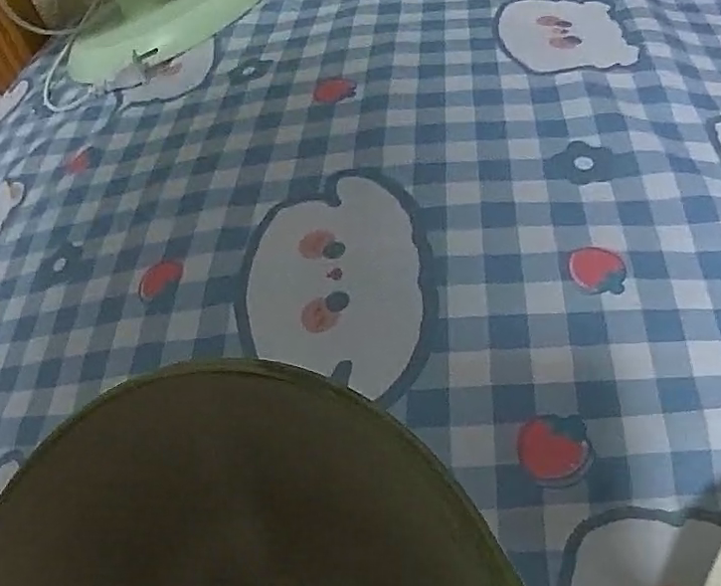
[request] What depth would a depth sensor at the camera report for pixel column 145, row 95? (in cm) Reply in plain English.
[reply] Pixel column 145, row 95 is at a depth of 38.5 centimetres.
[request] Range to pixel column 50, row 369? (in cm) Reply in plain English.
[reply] From the viewpoint of this photo, pixel column 50, row 369 is 25.9 centimetres away.
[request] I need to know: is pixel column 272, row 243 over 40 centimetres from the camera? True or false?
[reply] False.
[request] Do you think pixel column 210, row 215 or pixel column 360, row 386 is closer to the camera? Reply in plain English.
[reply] Between pixel column 210, row 215 and pixel column 360, row 386, the one closer to the camera is pixel column 360, row 386.
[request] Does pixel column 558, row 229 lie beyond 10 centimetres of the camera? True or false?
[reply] True.
